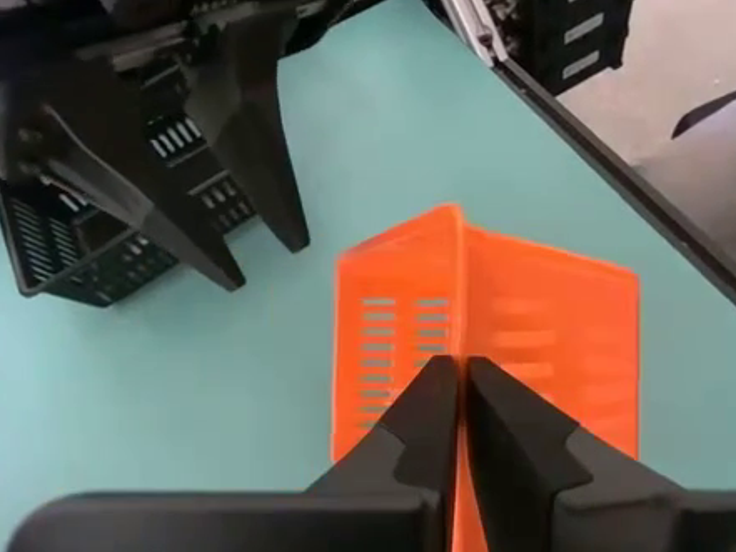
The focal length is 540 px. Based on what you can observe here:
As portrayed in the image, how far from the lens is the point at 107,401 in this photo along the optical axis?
28.9 centimetres

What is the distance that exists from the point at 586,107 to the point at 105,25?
1221mm

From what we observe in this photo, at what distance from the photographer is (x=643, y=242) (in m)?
0.255

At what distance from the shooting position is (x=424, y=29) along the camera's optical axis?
0.364m

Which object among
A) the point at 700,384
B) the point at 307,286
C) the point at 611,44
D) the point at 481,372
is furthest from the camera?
the point at 611,44

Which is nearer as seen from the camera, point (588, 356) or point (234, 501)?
point (234, 501)

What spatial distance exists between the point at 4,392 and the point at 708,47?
146.1 cm

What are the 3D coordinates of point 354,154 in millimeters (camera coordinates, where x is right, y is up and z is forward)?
(-7, 73, 327)

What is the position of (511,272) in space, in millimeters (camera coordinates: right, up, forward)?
(33, 1, 122)

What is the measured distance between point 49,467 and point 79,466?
1.7 centimetres

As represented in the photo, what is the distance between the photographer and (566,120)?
30.5 centimetres

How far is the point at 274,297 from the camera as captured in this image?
0.293m

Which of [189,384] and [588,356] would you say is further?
[189,384]

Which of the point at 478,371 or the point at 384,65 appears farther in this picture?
the point at 384,65

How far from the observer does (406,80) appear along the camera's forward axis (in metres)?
0.345

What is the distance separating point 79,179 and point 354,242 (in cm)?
15.4

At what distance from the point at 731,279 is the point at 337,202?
20.5cm

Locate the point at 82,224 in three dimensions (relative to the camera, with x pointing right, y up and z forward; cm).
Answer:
(-18.0, 3.3, 35.8)

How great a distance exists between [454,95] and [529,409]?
0.937 ft

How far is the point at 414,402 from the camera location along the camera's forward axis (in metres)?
0.080

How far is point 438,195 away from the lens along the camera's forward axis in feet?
0.978

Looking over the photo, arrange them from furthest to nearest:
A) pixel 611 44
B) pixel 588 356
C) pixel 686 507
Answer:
1. pixel 611 44
2. pixel 588 356
3. pixel 686 507

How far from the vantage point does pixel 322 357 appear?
27.0 centimetres
